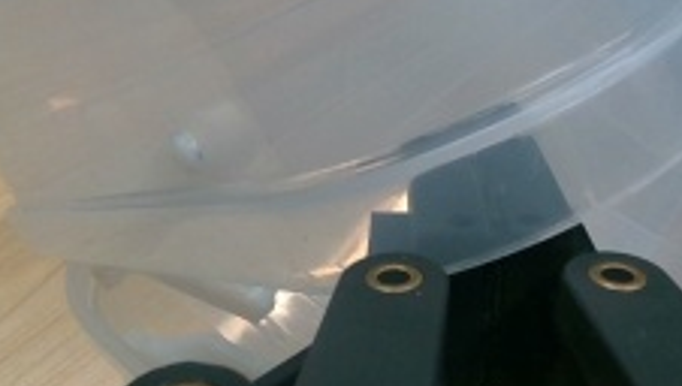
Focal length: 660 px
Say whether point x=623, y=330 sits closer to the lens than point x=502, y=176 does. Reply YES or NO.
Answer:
YES
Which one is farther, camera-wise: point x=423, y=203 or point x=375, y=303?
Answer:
point x=423, y=203
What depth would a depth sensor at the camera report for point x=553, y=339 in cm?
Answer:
approx. 8.1 centimeters
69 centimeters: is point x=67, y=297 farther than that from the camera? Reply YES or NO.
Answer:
NO
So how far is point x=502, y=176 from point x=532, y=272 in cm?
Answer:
approx. 1.5 centimeters
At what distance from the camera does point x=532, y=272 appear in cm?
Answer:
approx. 8.5 centimeters
